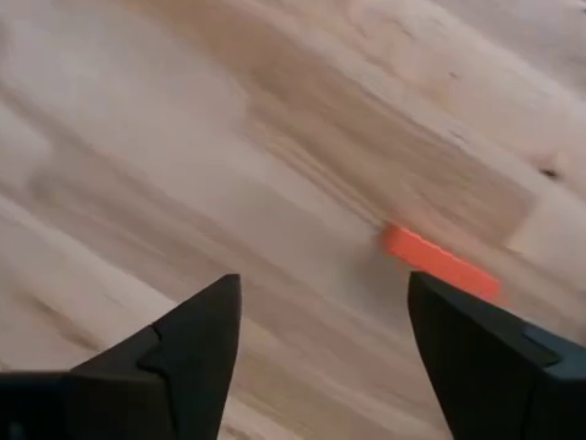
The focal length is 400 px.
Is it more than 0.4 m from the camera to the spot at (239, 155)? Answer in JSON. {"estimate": false}
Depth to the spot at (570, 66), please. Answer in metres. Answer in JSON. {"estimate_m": 0.222}
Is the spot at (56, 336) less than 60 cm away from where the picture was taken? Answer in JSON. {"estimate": true}
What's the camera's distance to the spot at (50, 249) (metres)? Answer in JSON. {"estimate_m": 0.237}
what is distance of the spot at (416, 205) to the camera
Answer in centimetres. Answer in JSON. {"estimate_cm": 23.1}
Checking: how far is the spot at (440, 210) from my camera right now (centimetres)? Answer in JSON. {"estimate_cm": 23.1}
